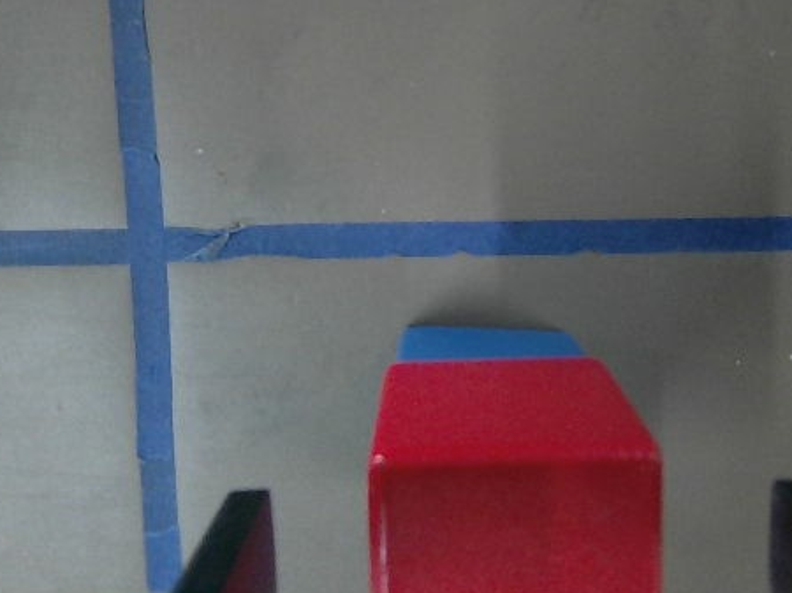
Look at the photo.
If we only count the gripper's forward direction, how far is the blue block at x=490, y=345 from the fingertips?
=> Close to 6 cm.
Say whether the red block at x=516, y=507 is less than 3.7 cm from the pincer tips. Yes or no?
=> Yes
